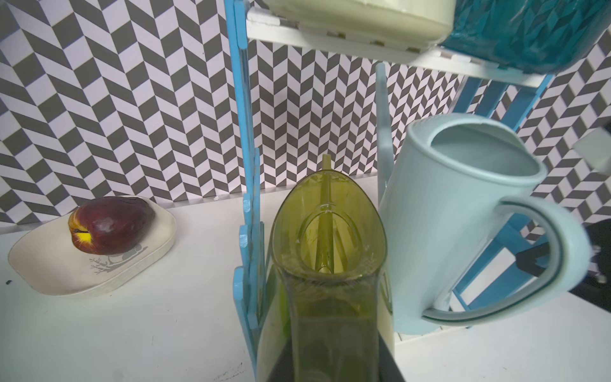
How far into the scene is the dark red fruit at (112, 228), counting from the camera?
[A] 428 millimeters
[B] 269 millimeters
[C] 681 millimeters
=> [B]
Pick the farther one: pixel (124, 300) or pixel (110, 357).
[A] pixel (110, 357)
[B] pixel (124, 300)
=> [B]
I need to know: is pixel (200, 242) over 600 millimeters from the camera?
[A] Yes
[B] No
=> [B]
